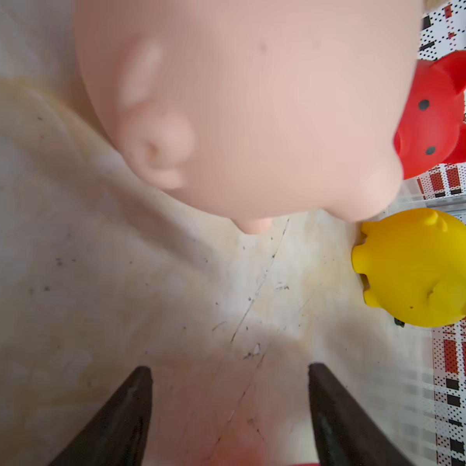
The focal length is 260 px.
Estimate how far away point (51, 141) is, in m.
0.09
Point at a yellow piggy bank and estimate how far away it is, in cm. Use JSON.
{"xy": [419, 259], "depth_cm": 24.0}
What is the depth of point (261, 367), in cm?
15.8
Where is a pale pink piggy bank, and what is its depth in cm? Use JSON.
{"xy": [248, 99], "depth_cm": 5.2}
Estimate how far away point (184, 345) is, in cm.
12.2
